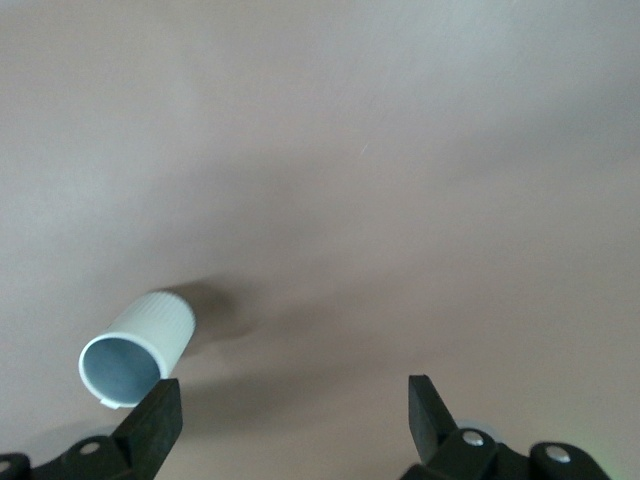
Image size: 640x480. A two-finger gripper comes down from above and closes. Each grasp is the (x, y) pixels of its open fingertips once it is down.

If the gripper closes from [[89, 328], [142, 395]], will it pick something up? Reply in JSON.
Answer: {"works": true}

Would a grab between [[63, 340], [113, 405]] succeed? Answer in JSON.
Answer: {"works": false, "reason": "misses"}

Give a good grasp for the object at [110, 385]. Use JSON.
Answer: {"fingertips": [[111, 318], [147, 392]]}

